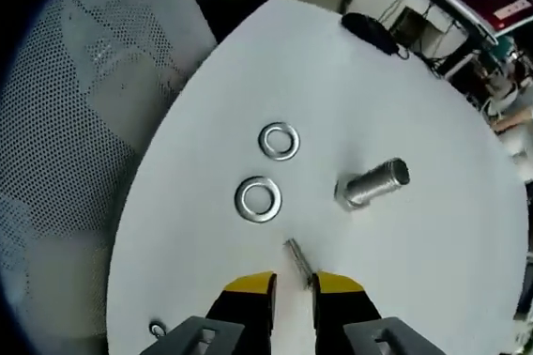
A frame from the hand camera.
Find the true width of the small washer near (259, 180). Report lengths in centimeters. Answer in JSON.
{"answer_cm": 3.6}
